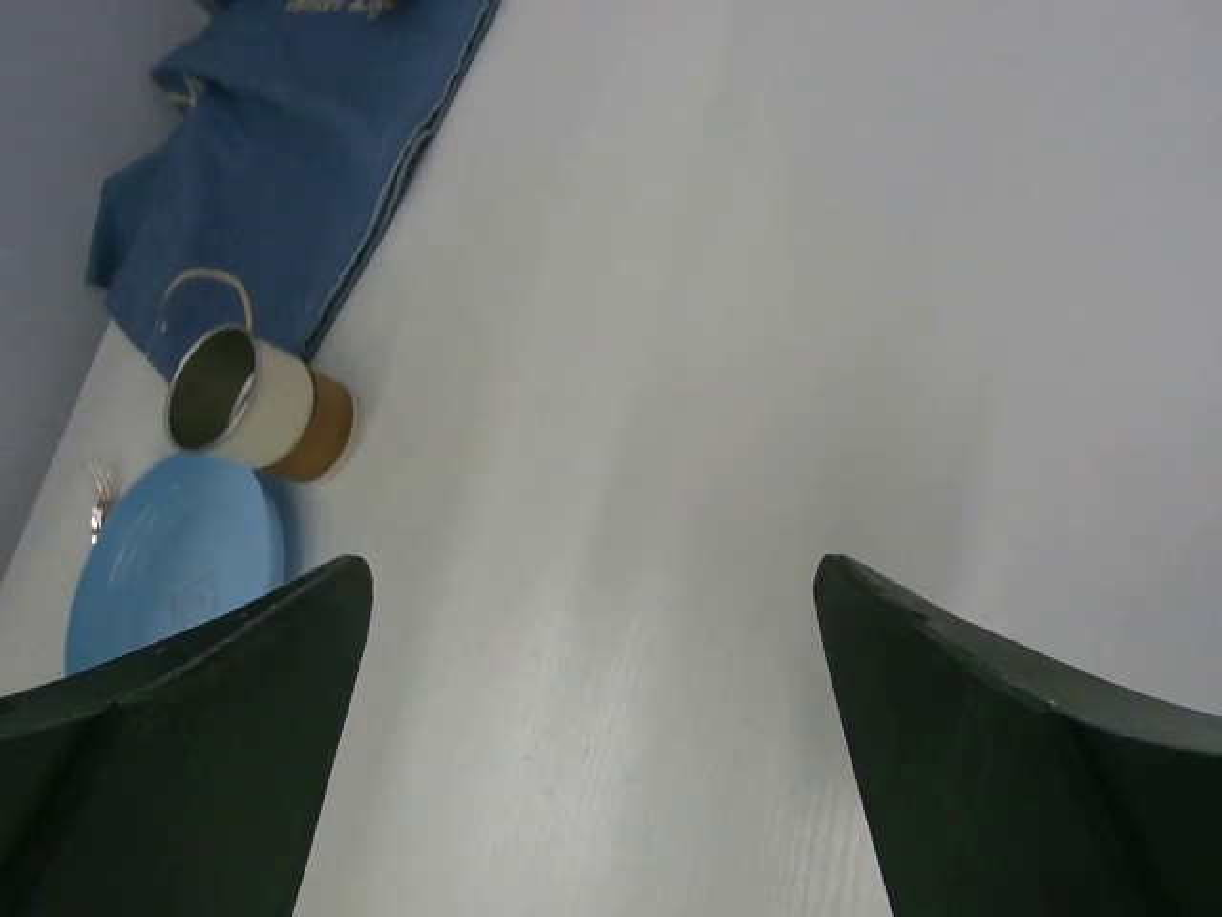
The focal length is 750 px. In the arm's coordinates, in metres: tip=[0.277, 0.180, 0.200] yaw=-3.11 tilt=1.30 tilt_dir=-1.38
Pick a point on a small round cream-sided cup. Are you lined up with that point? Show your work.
Small round cream-sided cup: pixel (249, 405)
Spot straight below the gripper: (814, 664)
Error right in the image ≈ -0.273 m
Error up in the image ≈ 0.141 m
Image right, in the arm's axes = (cos(yaw), sin(yaw)) = (cos(-3.11), sin(-3.11)) = (-1.000, -0.032)
Image up, in the arm's axes = (-sin(yaw), cos(yaw)) = (0.032, -1.000)
Move = error right * image right + error up * image up = -0.273 * (-1.000, -0.032) + 0.141 * (0.032, -1.000) = (0.278, -0.132) m
Goal = tip + move = (0.277, 0.180) + (0.278, -0.132) = (0.555, 0.048) m
Distance to move = sqrt(0.278^2 + (-0.132)^2) = 0.308 m
Lined up (within 0.02 m)? 0.308 >= 0.02, so no
